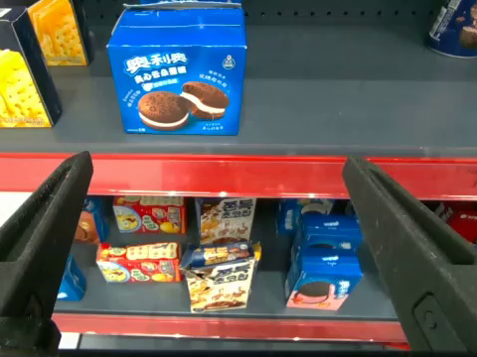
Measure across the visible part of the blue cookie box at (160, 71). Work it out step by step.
Real size ≈ 10.7 cm
Edges: (112, 71), (243, 71)
Size in pixels = 243 - 112 = 131 px
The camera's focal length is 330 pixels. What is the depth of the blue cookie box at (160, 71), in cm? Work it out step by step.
Distance = focal length × real size / size in pixels = 330 × 10.7 / 131 = 27.0 cm
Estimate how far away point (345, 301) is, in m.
0.610
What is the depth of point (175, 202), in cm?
64.7
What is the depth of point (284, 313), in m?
0.594
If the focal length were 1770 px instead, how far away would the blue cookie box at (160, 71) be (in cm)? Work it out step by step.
Distance = focal length × real size / size in pixels = 1770 × 10.7 / 131 = 144.6 cm
